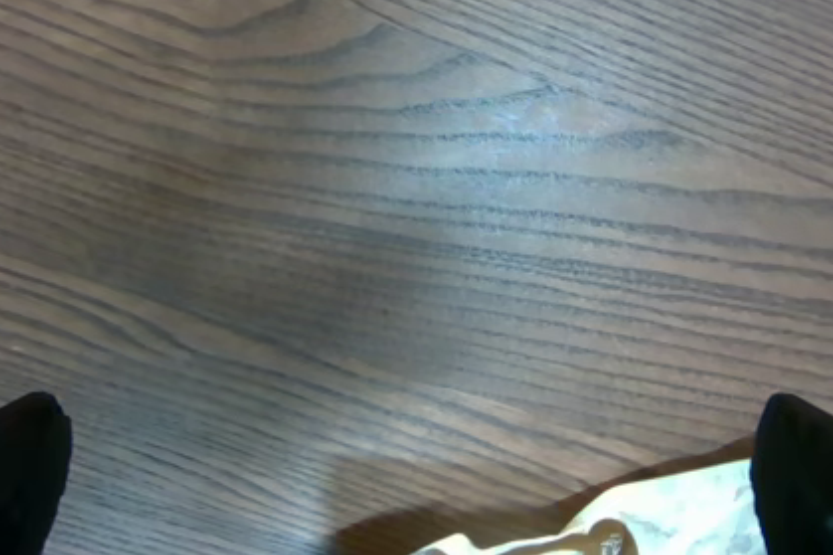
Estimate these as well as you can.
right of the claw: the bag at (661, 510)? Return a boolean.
true
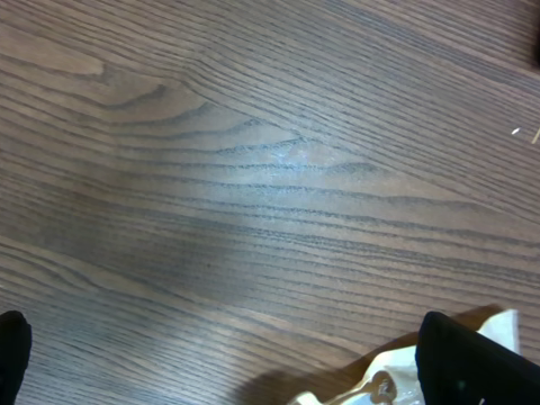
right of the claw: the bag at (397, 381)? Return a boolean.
true
